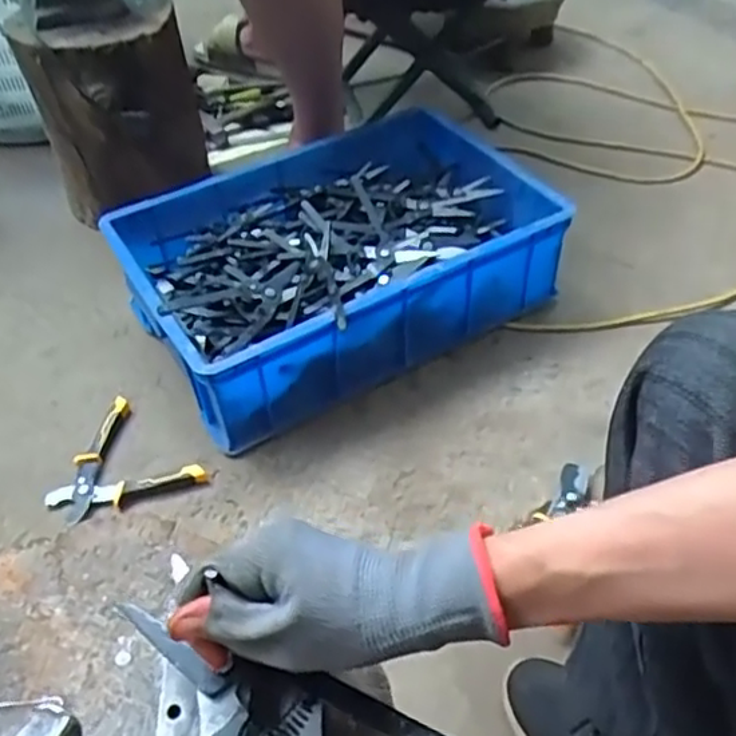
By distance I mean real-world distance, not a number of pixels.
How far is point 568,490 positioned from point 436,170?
0.547 meters

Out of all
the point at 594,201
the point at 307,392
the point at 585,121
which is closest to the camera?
the point at 307,392

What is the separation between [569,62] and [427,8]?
349 millimetres

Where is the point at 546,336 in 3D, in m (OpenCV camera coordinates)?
(0.236, -0.041, 1.017)

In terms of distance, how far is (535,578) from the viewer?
32.6cm

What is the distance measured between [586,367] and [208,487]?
19.19 inches

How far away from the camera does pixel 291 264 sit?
93.0cm

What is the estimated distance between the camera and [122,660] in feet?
1.408

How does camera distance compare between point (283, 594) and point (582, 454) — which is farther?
point (582, 454)

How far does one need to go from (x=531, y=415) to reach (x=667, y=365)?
0.530m

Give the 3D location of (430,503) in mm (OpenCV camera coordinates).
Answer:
(68, 148, 842)

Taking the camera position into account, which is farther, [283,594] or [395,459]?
[395,459]

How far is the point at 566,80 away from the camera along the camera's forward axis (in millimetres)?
1428

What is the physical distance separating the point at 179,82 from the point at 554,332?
0.663 meters

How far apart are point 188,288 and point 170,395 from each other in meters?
0.144

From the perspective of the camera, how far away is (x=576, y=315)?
1.032m

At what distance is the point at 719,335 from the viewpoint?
38.1 centimetres

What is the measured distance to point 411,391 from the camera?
95.3 centimetres

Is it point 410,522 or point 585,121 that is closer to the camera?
point 410,522

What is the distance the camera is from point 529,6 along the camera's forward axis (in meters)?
1.387

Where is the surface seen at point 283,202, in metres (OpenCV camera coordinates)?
(-0.116, -0.226, 1.053)

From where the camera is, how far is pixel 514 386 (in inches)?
37.82

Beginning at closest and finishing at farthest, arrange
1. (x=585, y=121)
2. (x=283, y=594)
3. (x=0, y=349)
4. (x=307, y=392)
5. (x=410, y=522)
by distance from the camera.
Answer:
(x=283, y=594) < (x=410, y=522) < (x=307, y=392) < (x=0, y=349) < (x=585, y=121)
